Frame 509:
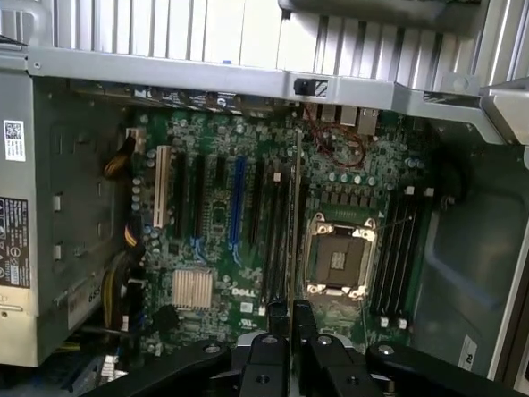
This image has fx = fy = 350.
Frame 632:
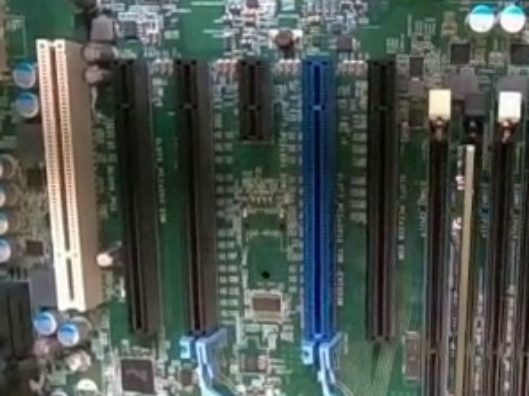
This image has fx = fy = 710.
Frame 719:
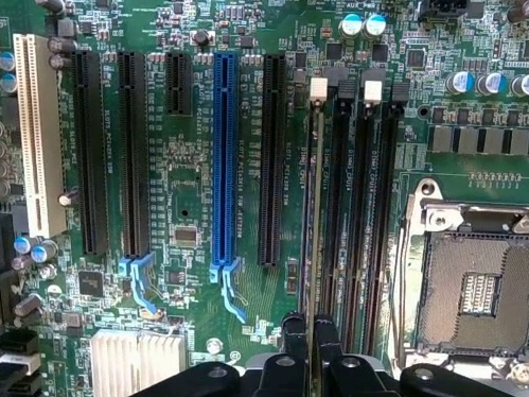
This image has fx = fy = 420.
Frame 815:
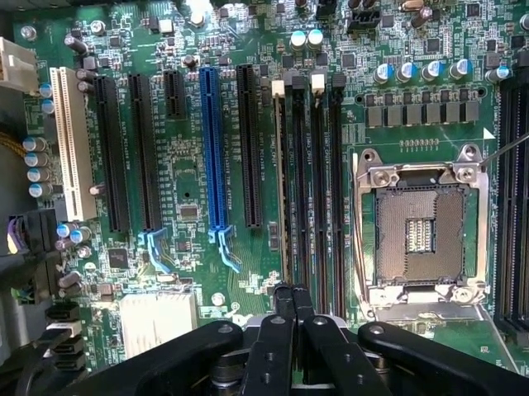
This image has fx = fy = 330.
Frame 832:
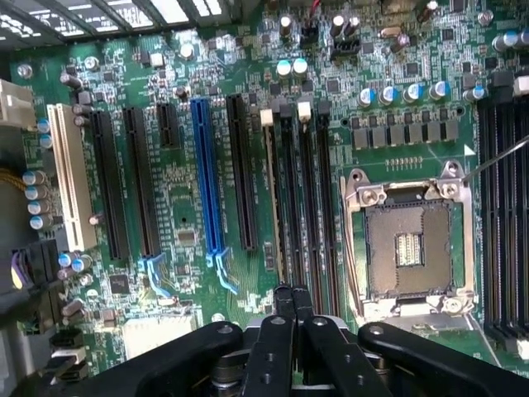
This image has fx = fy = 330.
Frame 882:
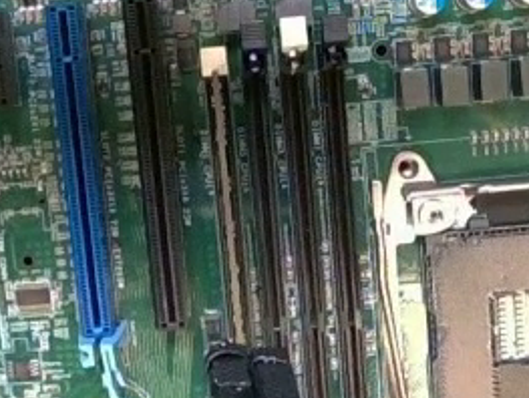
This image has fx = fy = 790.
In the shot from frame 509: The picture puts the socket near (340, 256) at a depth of 38 centimeters.
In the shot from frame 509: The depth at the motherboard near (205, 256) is 39 centimeters.
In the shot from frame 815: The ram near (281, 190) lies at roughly 19 centimeters from the camera.
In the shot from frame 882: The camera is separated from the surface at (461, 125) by 22 centimeters.
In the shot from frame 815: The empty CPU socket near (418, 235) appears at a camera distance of 19 centimeters.
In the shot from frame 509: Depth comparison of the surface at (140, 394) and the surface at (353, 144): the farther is the surface at (353, 144).
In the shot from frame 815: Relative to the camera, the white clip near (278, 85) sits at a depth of 16 centimeters.
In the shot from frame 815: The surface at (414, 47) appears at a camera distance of 18 centimeters.
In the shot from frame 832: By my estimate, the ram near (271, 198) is 20 centimeters from the camera.
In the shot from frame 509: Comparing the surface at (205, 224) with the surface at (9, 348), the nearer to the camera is the surface at (9, 348).
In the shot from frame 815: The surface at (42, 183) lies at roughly 19 centimeters from the camera.
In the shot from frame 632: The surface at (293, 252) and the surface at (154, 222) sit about 5 centimeters from each other.
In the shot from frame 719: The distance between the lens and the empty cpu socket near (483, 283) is 18 centimeters.
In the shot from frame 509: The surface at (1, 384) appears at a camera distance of 30 centimeters.
